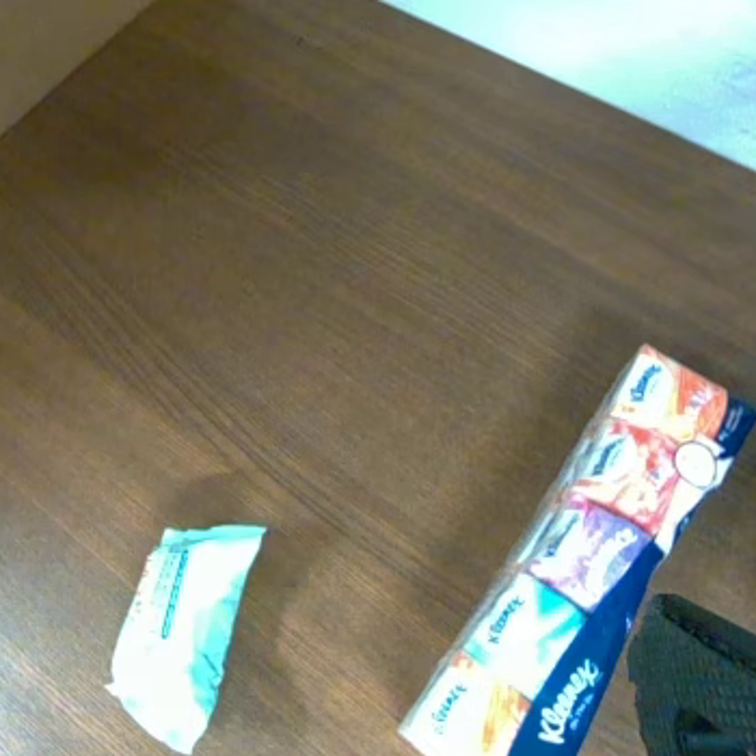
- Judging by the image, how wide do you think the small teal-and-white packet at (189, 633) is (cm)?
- About 6.0cm, judging by the image.
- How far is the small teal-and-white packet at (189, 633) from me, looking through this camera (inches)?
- 15.2in, roughly.
